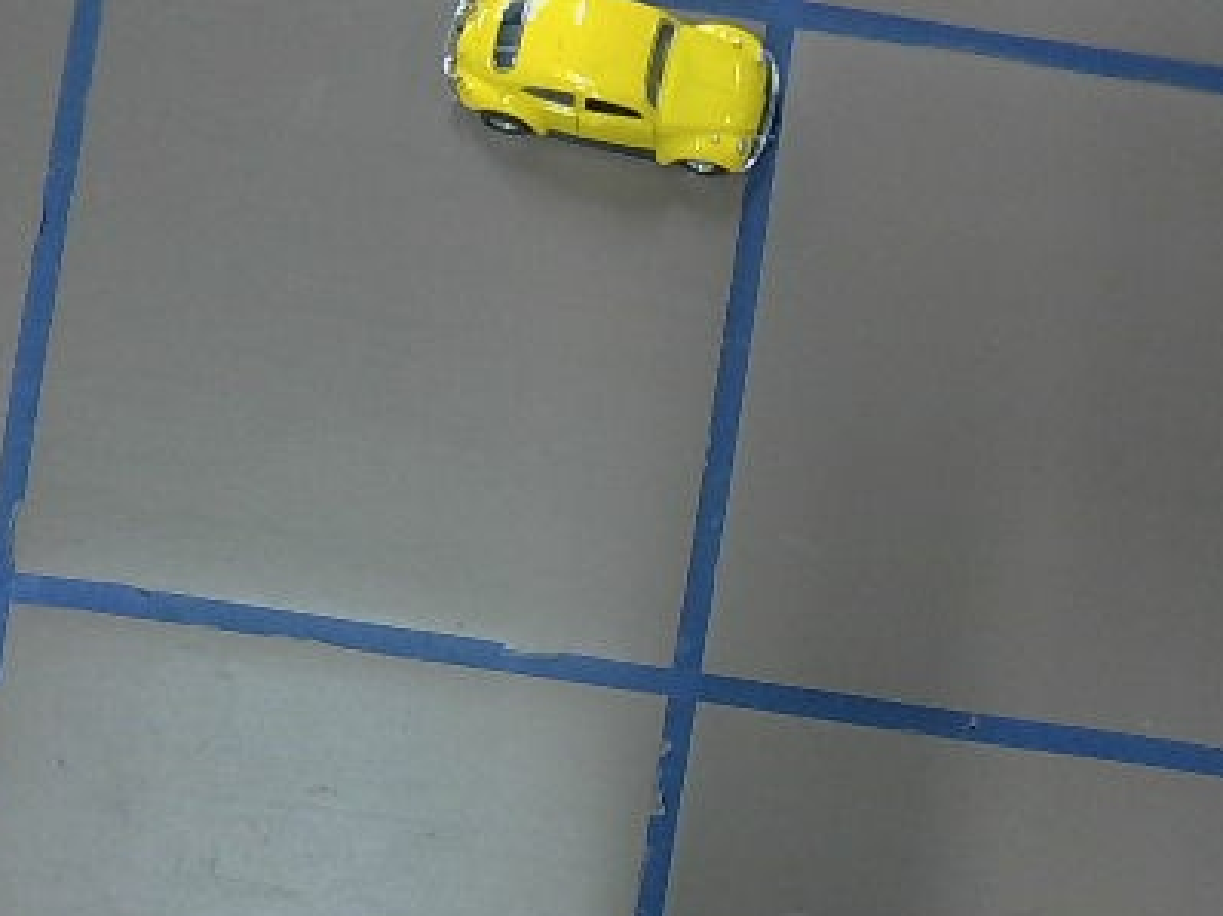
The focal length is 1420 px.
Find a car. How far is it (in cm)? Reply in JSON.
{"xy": [541, 59], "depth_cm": 46.0}
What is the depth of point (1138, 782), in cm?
49.9
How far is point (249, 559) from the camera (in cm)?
49.5
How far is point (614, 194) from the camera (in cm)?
49.9
